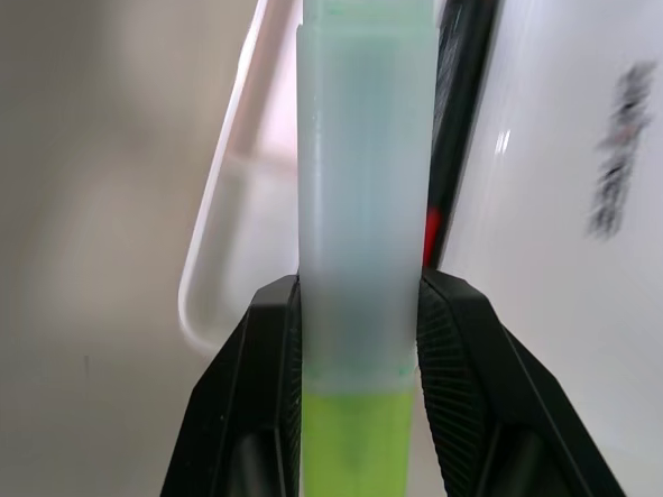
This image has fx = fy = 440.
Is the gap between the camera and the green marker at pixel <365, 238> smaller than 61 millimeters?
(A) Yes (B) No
(B)
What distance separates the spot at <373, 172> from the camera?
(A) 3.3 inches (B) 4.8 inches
(A)
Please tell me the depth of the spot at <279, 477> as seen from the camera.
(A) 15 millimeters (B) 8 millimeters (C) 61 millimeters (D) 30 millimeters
(C)
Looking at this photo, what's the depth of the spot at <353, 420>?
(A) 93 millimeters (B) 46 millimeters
(A)
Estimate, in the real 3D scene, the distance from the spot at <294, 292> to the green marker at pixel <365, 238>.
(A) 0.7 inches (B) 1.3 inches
(A)
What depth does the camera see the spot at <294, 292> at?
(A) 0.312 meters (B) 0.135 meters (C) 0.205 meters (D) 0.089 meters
(D)
